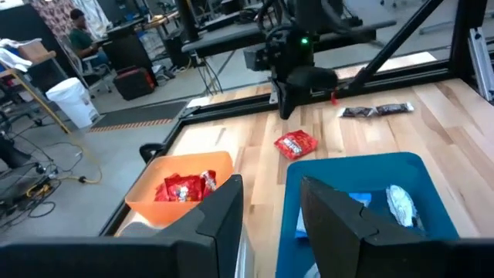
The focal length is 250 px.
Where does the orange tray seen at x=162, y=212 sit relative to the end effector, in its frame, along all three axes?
16.1 centimeters left, 20.8 centimeters down and 26.6 centimeters forward

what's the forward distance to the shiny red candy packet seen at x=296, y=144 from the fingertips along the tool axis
about 40.3 centimeters

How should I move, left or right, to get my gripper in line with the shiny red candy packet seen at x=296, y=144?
right

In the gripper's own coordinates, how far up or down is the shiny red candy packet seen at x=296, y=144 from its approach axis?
13.2 centimeters down

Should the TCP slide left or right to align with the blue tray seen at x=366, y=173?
right

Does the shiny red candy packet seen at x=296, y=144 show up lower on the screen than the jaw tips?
no

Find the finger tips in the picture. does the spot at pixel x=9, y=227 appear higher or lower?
lower

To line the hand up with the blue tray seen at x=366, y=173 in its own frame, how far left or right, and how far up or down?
16.8 centimeters right and 12.1 centimeters down

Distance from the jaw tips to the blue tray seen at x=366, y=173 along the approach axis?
about 24.6 centimeters

